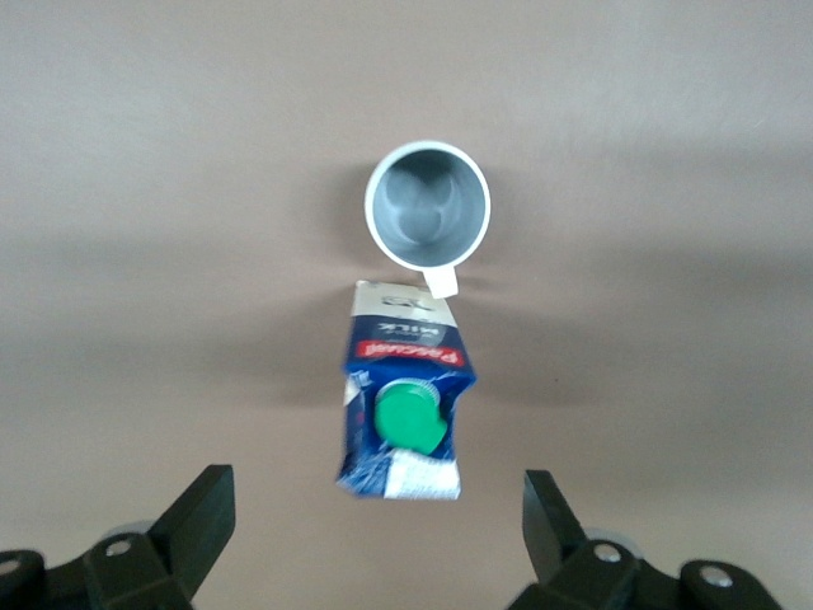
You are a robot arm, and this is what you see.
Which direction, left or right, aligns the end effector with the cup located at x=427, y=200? Right
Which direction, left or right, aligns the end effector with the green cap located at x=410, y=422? Right
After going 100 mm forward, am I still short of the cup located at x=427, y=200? Yes
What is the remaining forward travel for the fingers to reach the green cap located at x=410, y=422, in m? 0.084 m
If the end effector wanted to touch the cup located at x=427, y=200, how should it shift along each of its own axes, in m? Right: 0.024 m, up: 0.131 m, forward: 0.249 m
